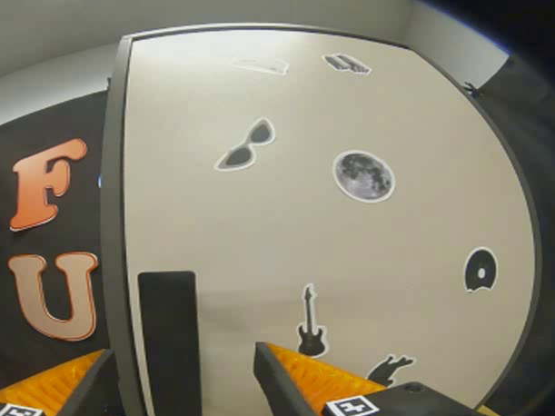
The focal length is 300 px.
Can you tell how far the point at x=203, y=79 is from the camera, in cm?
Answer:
22.2
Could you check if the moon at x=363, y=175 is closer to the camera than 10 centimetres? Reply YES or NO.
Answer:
NO
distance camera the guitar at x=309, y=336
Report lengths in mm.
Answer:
172
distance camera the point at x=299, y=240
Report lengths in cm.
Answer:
18.6
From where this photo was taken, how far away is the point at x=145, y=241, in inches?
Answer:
6.9
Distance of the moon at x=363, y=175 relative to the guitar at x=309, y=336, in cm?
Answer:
12.7
